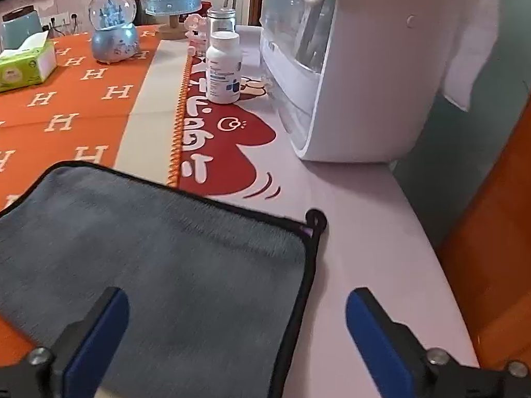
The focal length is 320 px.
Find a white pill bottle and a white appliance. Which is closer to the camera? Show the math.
White pill bottle: pixel (225, 45), depth ≈ 39.5 cm
White appliance: pixel (381, 3), depth ≈ 20.8 cm
Depths: 20.8 < 39.5
Closer to the camera: white appliance
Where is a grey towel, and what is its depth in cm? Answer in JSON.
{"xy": [216, 281], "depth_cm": 24.2}
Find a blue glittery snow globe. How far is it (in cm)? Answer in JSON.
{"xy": [113, 10], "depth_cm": 51.0}
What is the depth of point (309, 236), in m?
0.27
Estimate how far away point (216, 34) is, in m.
0.40
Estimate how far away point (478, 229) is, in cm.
24.8
